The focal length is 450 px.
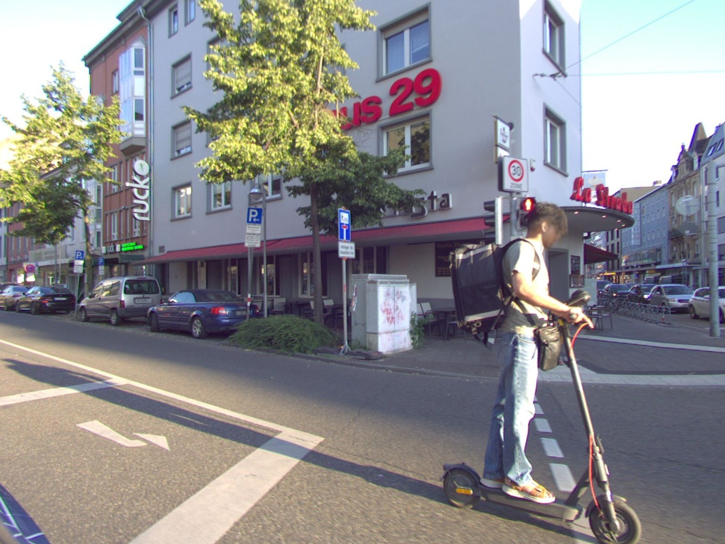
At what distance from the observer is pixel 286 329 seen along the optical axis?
1020cm

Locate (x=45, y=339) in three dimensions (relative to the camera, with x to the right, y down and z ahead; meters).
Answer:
(-8.97, 1.86, 12.74)

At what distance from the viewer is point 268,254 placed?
14796mm

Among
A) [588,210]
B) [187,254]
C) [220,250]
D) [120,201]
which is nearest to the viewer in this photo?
[588,210]

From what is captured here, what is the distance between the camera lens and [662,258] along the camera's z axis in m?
73.1

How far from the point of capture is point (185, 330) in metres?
12.9

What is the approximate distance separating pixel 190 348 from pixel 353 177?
556cm

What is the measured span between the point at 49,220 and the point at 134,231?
23.1 ft

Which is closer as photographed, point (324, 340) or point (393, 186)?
point (324, 340)

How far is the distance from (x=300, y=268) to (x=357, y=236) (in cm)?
373

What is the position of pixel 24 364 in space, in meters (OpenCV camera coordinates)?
(-6.32, 1.68, 8.42)

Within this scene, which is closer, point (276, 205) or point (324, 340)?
point (324, 340)

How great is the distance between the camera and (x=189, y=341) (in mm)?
12499

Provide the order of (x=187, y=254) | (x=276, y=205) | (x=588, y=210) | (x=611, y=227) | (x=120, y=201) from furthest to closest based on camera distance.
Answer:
1. (x=120, y=201)
2. (x=187, y=254)
3. (x=276, y=205)
4. (x=611, y=227)
5. (x=588, y=210)

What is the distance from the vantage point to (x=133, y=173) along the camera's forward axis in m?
26.1

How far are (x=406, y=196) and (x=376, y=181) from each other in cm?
137

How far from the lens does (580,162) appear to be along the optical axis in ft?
50.3

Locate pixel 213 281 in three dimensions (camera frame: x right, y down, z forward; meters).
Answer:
(-6.72, 0.42, 20.34)

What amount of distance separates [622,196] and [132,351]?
13681 mm

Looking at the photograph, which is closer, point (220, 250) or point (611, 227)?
point (611, 227)

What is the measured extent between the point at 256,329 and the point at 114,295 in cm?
874

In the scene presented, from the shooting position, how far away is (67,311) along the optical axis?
903 inches

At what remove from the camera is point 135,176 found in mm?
23864
